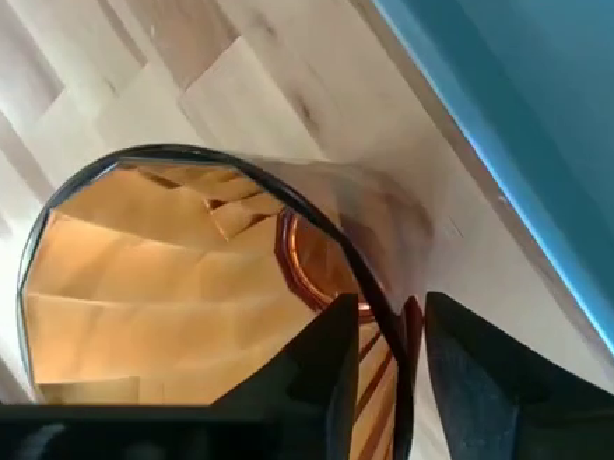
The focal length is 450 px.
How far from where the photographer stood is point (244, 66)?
0.652 feet

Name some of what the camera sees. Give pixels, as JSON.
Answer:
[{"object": "cup", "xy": [186, 288]}]

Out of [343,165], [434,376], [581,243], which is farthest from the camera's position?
[343,165]

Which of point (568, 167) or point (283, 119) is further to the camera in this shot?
point (283, 119)

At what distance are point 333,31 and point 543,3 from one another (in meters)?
0.08

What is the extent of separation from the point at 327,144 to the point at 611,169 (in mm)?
108

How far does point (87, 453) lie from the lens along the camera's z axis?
0.124 feet

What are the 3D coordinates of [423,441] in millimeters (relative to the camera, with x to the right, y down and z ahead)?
(53, 97, 201)

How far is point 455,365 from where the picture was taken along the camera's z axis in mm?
78

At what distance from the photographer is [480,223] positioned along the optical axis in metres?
0.17

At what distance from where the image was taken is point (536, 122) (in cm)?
15.3

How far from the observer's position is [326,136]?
19.0 cm

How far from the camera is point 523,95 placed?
154mm

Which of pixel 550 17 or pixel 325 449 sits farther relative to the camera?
pixel 550 17

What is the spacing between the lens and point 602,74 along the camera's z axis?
0.475 ft

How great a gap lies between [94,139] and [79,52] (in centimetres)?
4.1

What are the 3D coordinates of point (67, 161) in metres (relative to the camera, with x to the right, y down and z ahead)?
(-0.123, -0.035, 0.248)

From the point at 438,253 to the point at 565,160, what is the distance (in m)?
0.06
